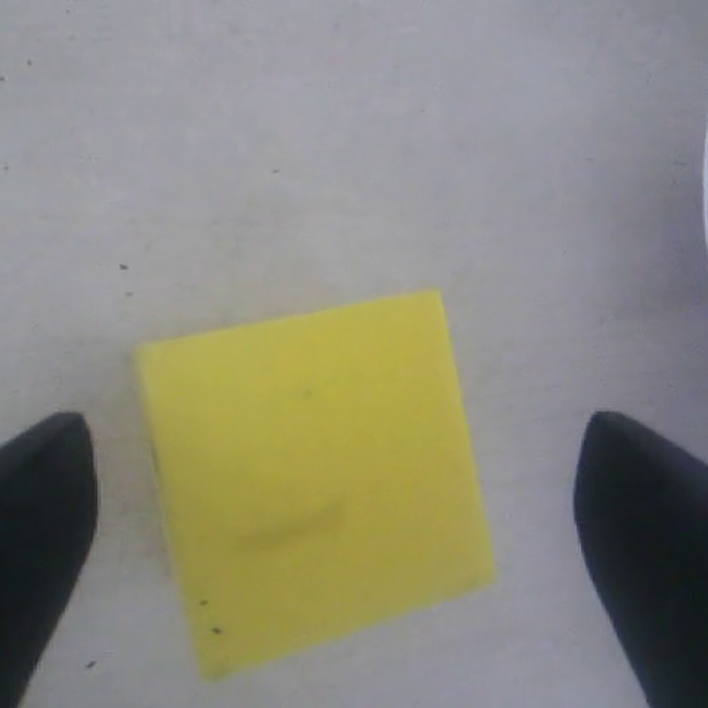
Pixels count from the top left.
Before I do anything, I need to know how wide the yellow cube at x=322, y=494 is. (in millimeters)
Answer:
59mm
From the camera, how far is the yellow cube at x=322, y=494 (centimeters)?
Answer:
13.0cm
